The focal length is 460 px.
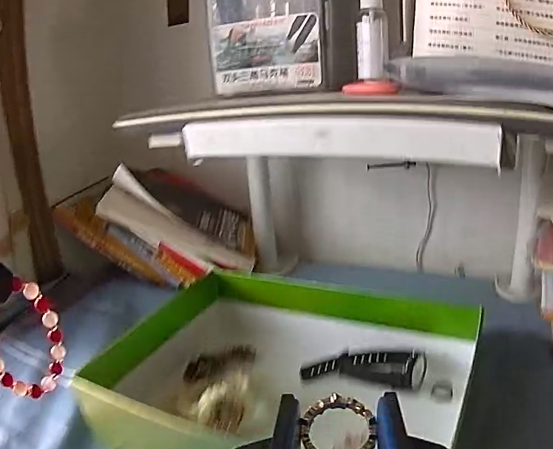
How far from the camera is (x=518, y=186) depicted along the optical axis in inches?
20.63

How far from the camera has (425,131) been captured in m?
0.290

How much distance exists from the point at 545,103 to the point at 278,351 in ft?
1.060

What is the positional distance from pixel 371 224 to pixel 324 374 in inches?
11.47

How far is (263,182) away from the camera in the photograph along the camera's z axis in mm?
601

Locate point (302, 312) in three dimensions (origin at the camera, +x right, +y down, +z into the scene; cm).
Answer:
(2.5, 8.6, 43.7)

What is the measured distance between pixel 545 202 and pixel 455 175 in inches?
8.98

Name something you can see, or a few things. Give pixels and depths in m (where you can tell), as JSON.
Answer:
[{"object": "small ring", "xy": [443, 391]}, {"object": "white desk shelf", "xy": [378, 123], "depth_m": 0.302}, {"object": "black watch", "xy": [367, 367], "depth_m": 0.377}, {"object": "dark studded ring bracelet", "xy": [338, 431]}]

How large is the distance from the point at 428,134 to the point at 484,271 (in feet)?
1.213

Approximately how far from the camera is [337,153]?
32.2 centimetres

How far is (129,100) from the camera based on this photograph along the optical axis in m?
0.727

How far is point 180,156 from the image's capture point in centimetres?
72.3

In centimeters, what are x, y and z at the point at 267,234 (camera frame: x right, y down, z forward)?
(-1.2, 1.3, 62.8)

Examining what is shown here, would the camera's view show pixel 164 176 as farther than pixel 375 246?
Yes

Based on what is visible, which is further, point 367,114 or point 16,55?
point 16,55

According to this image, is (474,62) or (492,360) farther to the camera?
(492,360)

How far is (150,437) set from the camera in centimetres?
27.8

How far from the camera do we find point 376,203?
62.2 cm
